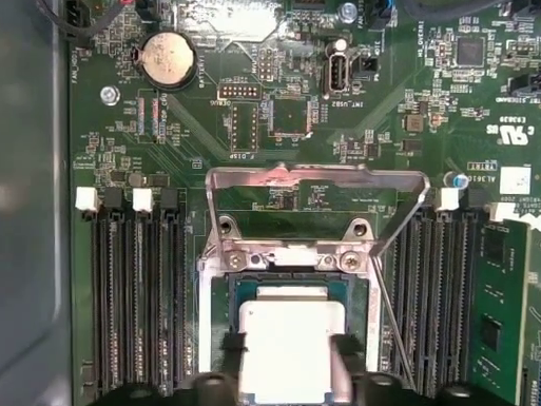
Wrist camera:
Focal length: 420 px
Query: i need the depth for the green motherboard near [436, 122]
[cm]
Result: 17.3 centimeters
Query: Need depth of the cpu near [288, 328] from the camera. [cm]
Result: 16.6 centimeters
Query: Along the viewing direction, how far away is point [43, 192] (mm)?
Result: 154 millimeters
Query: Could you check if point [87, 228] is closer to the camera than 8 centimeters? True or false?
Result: false
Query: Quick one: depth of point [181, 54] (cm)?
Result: 16.1 centimeters
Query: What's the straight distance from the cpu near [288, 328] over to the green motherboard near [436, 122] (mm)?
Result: 104 millimeters
